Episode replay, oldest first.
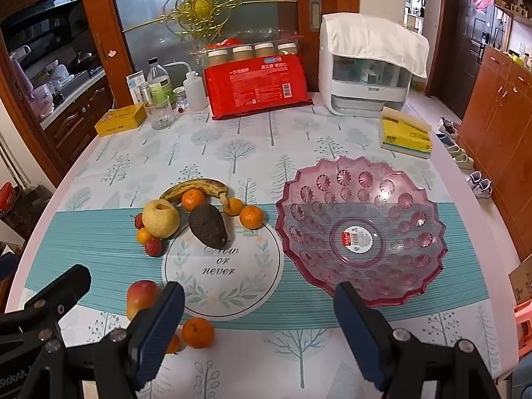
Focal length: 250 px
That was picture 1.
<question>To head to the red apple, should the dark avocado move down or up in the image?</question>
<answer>down</answer>
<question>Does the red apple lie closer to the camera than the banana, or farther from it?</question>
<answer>closer</answer>
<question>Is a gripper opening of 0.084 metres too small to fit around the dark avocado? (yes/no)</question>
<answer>no</answer>
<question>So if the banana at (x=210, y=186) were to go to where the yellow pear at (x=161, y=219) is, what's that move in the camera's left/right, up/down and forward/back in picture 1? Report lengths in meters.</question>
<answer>left 0.069, down 0.061 and back 0.071</answer>
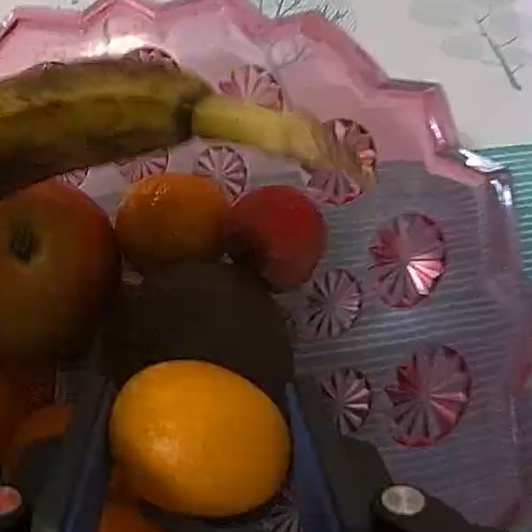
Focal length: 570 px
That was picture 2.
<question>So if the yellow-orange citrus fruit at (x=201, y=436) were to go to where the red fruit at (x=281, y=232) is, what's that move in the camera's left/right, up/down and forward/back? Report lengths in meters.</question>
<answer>right 0.024, up 0.038 and forward 0.069</answer>
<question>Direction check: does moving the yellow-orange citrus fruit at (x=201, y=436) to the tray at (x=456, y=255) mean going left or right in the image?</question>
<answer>right</answer>
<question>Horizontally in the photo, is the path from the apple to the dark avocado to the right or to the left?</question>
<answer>right</answer>
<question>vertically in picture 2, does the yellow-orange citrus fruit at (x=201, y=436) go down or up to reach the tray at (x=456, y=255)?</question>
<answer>up</answer>
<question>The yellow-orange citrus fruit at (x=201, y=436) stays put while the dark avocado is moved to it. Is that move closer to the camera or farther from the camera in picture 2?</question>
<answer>closer</answer>
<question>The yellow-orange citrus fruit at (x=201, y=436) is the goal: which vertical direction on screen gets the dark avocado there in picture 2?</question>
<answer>down</answer>
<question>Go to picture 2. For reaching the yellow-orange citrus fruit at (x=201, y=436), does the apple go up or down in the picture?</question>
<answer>down</answer>
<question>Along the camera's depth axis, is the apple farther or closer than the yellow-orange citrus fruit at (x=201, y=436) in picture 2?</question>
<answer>farther</answer>
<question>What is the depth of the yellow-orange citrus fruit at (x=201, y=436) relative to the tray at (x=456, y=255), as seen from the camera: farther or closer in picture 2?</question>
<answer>closer</answer>
